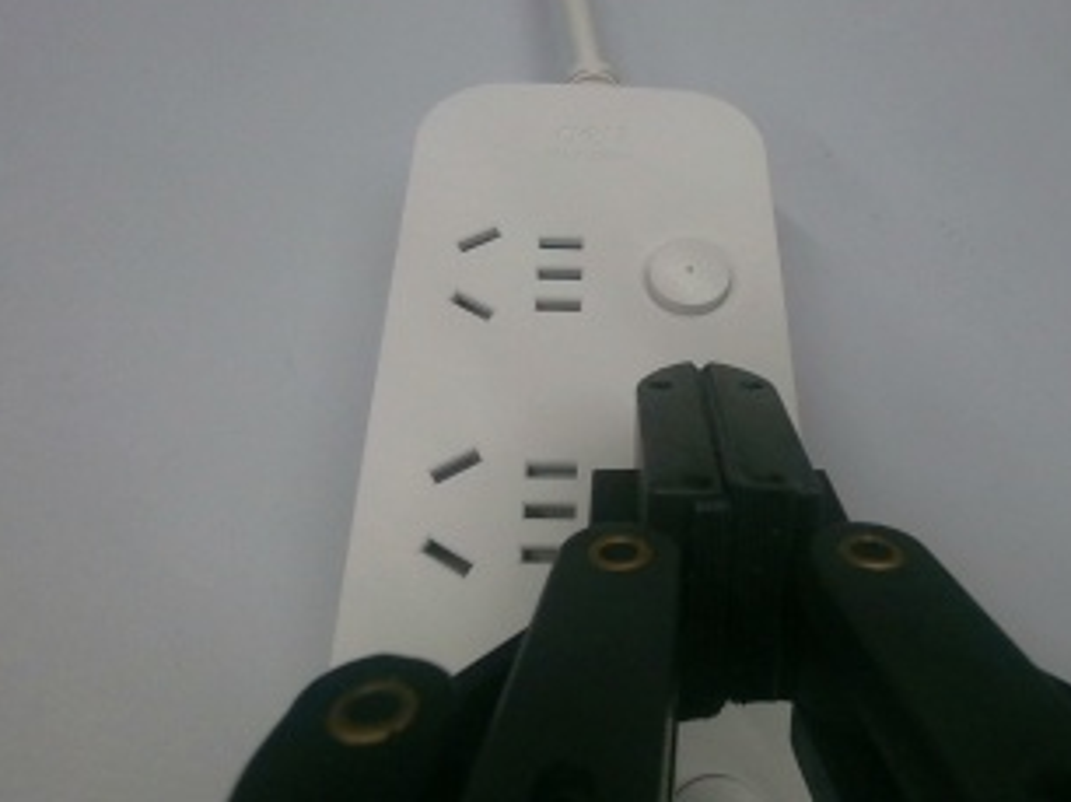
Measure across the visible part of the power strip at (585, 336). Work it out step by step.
Actual size ≈ 6.7 cm
Endpoints: (391, 304), (791, 371)
Size in the image = √((791 - 391)² + (371 - 304)²) = 406 px
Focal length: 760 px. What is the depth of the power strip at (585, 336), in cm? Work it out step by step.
Distance = focal length × actual size / size in the image = 760 × 6.7 / 406 = 12.5 cm
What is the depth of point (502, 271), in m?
0.131
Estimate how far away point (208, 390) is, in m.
0.152
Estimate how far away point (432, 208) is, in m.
0.136
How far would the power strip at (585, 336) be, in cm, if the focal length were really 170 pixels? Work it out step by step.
Distance = focal length × actual size / size in the image = 170 × 6.7 / 406 = 2.8 cm
